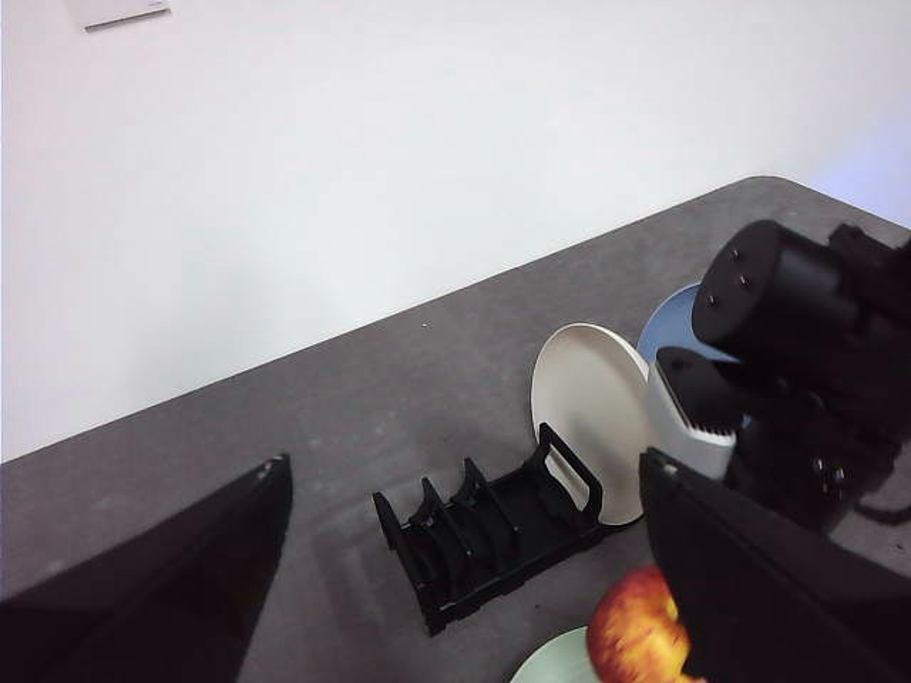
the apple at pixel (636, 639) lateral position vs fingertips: right: 0.10 m
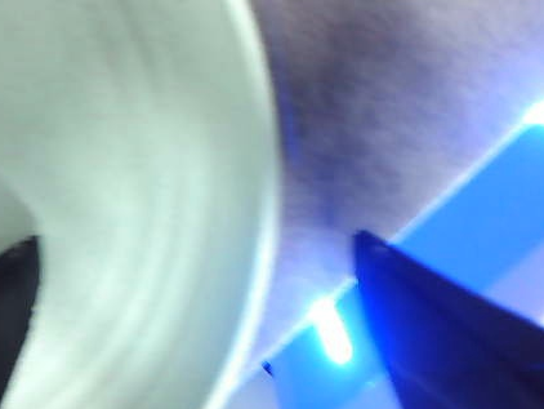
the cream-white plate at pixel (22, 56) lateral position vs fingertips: left: 0.04 m
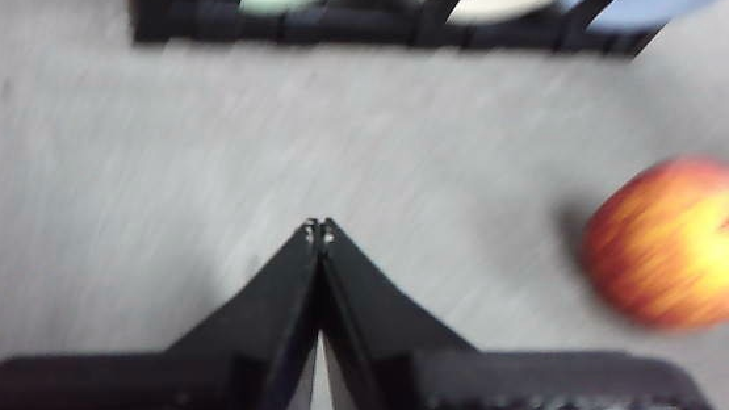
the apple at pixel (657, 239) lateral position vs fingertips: right: 0.15 m
